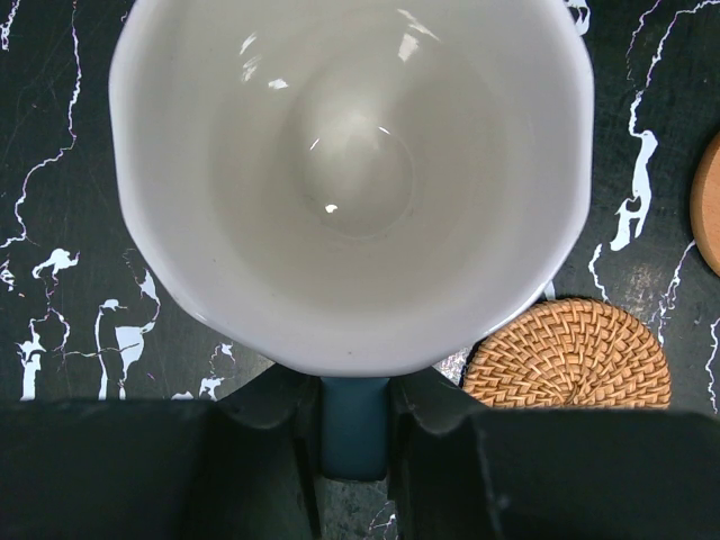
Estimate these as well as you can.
In the gripper's forward direction, the gap from the tips to the woven coaster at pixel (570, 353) measures 2.0 cm.
The camera sees the handle at a depth of 9.7 cm.
To bring the tool in line with the woven coaster, nudge it right.
